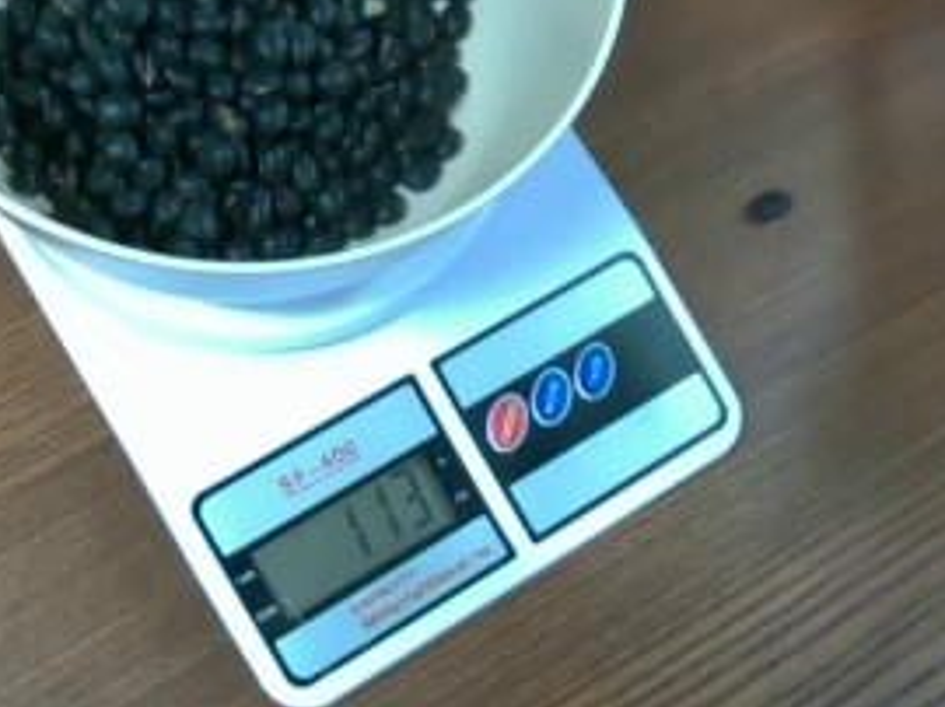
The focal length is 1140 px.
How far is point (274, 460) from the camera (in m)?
0.290
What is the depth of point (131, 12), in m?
0.266
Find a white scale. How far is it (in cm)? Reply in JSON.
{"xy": [383, 467], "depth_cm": 29.5}
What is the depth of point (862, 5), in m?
0.370
